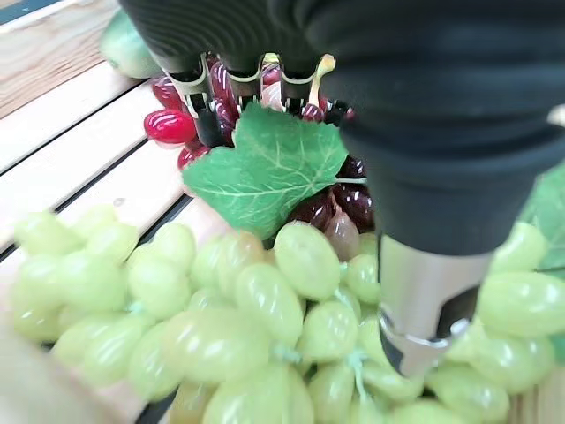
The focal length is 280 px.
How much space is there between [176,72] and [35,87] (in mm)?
217

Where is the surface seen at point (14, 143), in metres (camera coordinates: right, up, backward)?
(-0.209, 0.064, -0.211)

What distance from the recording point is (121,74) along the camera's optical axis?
0.863 ft

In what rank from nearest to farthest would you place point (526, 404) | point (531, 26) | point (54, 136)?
point (531, 26), point (526, 404), point (54, 136)

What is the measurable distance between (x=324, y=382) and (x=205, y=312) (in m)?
0.048

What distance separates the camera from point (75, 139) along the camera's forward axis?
8.52 inches

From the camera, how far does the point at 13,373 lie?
0.095 meters

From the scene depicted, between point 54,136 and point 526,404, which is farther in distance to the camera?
point 54,136

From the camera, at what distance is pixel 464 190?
48 mm

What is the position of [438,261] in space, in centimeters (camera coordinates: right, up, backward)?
(3.1, -0.7, -5.8)

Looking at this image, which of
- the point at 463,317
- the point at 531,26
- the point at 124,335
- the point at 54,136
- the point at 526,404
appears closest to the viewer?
the point at 531,26

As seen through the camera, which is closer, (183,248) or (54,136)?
(183,248)

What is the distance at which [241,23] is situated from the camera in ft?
0.222

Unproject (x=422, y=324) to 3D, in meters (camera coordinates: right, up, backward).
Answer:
(0.033, -0.024, -0.069)

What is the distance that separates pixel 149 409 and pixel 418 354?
96 mm

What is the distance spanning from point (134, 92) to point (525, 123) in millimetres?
292

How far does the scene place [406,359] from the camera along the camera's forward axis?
7.7 cm

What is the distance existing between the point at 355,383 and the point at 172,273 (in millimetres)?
82

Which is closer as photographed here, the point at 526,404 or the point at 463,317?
the point at 463,317

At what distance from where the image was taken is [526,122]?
0.044 metres

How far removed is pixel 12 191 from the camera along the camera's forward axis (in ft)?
0.609

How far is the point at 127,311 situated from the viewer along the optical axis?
120 mm

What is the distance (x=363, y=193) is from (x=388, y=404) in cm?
9.4
